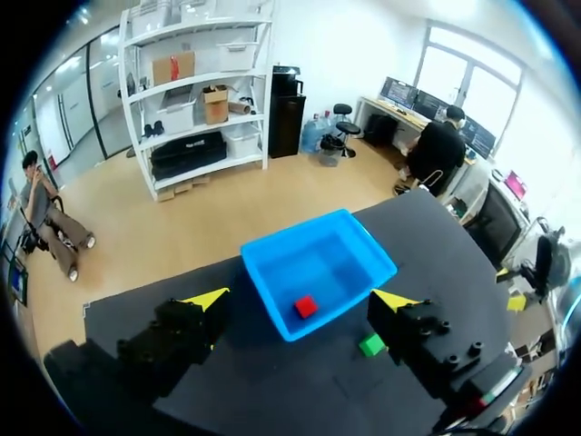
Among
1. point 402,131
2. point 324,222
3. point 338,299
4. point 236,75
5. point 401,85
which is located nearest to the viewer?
point 338,299

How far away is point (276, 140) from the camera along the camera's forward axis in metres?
1.79

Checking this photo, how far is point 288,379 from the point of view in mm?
224

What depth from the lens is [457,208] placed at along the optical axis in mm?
1991

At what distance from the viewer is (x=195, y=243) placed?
118.8 centimetres

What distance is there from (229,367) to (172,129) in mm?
1460

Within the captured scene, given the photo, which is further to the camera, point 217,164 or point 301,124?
point 301,124

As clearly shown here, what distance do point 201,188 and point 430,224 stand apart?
5.550ft

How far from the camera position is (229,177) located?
5.478 feet

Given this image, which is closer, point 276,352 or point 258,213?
point 276,352

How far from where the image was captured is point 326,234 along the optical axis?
0.41 meters

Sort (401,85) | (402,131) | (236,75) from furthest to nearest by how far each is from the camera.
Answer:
(402,131), (401,85), (236,75)

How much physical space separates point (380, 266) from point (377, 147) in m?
2.74

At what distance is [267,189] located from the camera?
5.337 feet

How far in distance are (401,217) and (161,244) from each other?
1.47 meters

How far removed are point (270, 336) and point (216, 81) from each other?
1870mm

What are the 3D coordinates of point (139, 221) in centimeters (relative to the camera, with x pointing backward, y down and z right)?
(-121.5, -0.9, -137.0)

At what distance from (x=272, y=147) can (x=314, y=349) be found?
1.87 meters

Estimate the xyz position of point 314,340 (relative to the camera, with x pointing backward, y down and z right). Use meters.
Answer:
(-0.275, 0.197, 0.026)

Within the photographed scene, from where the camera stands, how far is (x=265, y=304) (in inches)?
9.58

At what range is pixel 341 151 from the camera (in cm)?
191.1

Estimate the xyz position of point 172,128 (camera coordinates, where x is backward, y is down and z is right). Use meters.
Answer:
(-1.036, -0.677, -0.912)

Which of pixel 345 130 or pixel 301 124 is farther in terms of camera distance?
pixel 345 130
